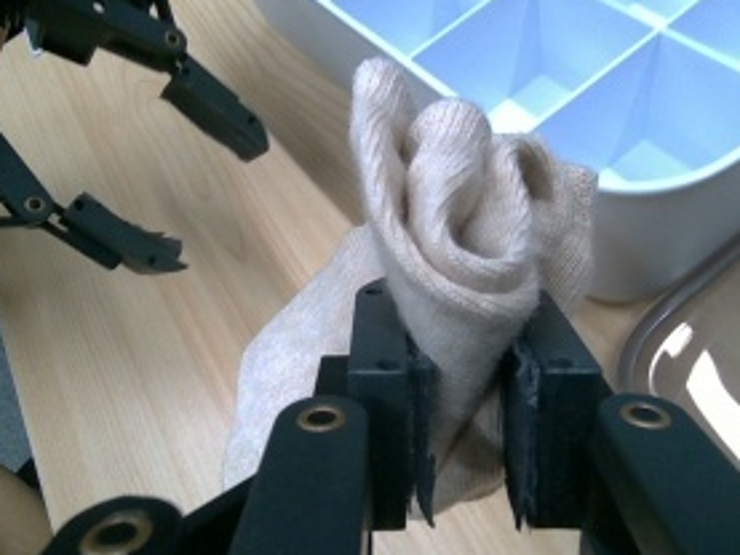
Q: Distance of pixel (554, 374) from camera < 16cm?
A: yes
